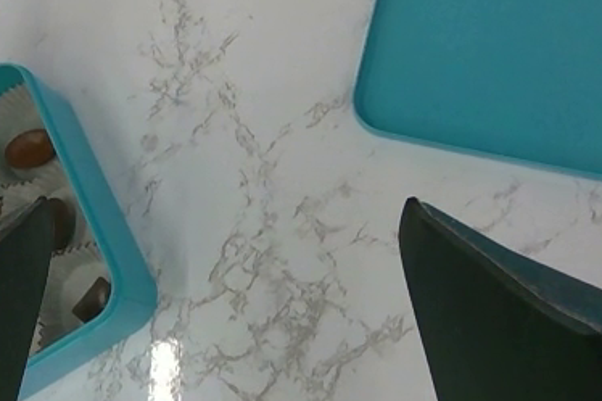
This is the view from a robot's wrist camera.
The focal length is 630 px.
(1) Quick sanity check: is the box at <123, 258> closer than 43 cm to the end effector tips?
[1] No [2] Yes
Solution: 2
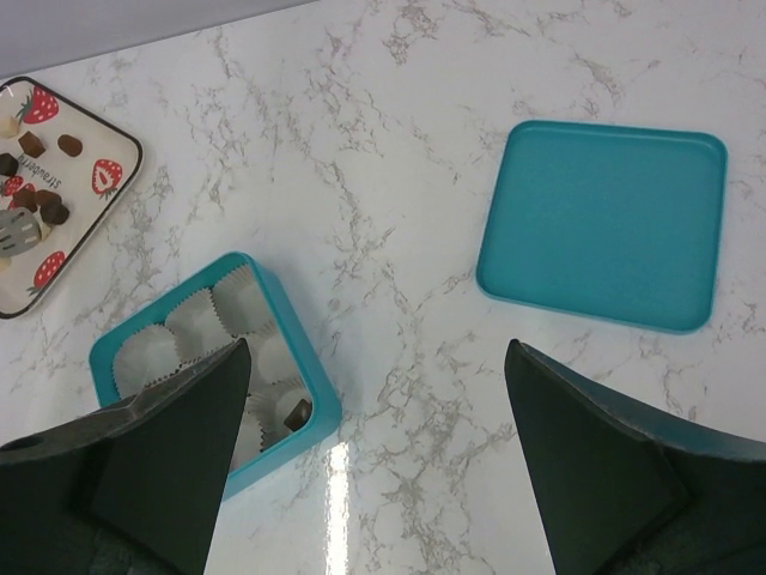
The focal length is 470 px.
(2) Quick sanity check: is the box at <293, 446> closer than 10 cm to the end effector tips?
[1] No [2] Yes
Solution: 1
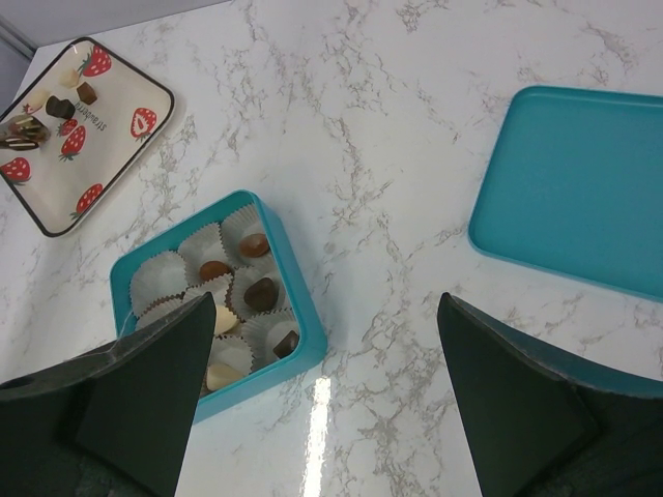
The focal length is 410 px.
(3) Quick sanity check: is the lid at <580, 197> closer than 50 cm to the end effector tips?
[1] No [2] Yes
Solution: 2
